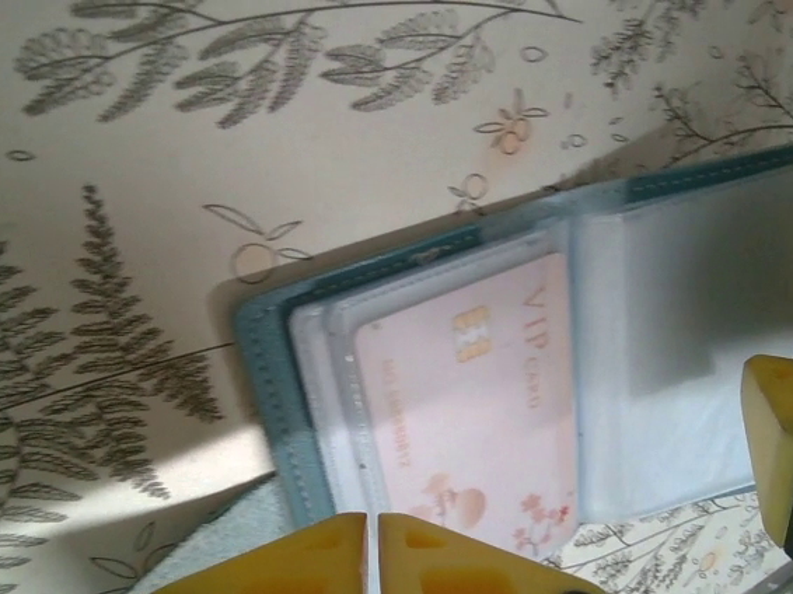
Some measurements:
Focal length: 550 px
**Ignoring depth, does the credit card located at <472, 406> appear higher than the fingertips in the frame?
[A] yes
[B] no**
A

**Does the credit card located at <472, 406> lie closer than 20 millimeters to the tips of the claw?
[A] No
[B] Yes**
A

